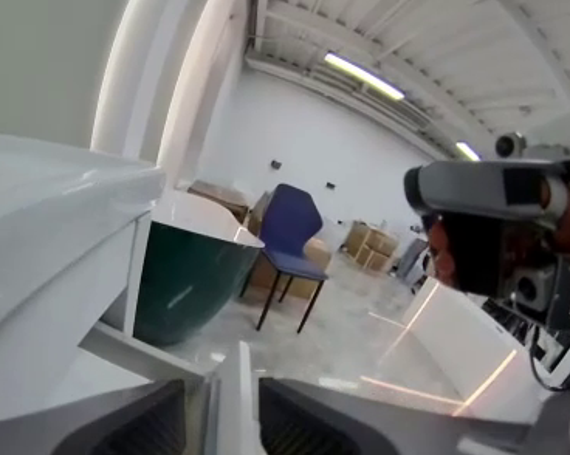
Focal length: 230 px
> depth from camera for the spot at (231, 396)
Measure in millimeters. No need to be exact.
219 mm.
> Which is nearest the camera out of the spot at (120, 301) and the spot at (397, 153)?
The spot at (120, 301) is the nearer one.
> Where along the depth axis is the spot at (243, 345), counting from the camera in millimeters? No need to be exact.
That's 290 mm.
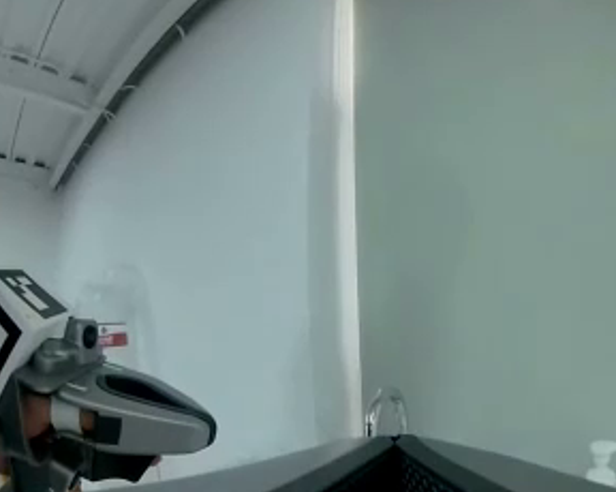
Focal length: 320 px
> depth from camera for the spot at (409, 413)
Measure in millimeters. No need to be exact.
722 mm.
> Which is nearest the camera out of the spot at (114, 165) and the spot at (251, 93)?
The spot at (251, 93) is the nearer one.
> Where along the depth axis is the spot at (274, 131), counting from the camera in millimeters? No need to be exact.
That's 985 mm.
